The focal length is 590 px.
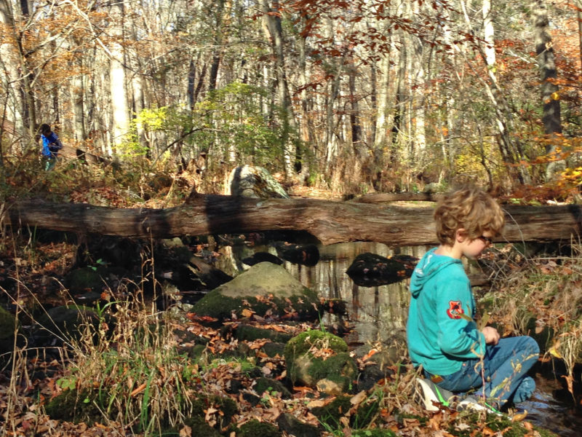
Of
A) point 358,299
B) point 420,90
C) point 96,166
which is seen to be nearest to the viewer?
point 358,299

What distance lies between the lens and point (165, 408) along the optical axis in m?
3.81

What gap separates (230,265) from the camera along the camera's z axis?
11.0 meters

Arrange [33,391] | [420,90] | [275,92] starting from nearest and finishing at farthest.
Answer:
[33,391]
[275,92]
[420,90]

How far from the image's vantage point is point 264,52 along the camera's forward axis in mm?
17641

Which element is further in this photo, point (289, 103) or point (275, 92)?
point (275, 92)

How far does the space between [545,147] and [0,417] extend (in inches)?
435

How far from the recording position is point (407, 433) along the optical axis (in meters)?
3.53

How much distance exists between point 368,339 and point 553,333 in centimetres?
195

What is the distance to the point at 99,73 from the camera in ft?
123

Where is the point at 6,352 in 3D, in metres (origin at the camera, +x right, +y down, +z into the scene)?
(-2.26, 1.07, 4.68)

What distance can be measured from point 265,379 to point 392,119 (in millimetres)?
18608

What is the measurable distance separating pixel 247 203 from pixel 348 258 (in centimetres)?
385

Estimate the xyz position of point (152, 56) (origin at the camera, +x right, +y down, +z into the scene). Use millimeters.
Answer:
(-4724, -5517, 20078)

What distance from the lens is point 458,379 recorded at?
12.1ft

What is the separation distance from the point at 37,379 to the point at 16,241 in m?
5.35

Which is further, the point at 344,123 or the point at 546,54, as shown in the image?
the point at 344,123

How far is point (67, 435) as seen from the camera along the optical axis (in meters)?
3.54

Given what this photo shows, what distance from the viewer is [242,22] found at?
1773 cm

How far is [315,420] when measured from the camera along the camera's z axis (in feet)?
13.8

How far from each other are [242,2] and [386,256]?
11.1 meters

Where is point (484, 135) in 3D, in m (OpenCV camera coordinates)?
(5.17, -2.22, 15.72)

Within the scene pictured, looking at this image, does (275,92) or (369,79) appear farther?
(369,79)
